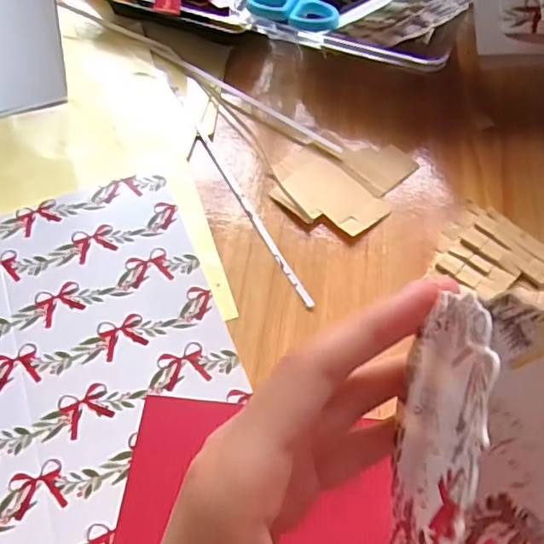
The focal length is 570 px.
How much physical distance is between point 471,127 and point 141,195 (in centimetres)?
18.3

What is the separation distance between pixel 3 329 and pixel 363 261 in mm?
164

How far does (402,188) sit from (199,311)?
0.122 meters

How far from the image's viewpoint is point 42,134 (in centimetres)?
30.8

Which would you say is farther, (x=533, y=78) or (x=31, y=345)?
(x=533, y=78)

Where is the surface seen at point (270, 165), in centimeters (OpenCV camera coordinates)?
(-0.1, -5.6, 29.8)

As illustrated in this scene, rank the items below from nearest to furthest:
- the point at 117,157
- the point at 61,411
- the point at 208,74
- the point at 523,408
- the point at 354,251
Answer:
the point at 523,408 < the point at 61,411 < the point at 354,251 < the point at 117,157 < the point at 208,74

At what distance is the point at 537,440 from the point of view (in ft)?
0.458

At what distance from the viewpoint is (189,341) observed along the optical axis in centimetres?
24.4

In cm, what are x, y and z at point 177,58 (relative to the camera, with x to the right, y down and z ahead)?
(-5.6, -12.7, 33.9)

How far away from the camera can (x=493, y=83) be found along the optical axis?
1.073ft

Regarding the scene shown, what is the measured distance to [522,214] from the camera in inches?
11.05

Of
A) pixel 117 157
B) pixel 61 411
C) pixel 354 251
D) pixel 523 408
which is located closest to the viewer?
pixel 523 408

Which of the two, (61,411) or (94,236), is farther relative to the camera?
(94,236)

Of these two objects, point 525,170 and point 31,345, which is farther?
point 525,170

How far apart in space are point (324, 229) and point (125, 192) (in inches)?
4.00

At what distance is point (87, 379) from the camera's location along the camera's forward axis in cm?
23.5

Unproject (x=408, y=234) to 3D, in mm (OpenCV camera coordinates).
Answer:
(66, -18, 276)

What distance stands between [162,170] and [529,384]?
0.212 m

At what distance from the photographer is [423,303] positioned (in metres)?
0.143

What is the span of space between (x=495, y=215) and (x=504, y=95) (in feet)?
0.295

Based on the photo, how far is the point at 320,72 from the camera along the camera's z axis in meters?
0.333

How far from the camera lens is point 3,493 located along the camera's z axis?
0.692 ft
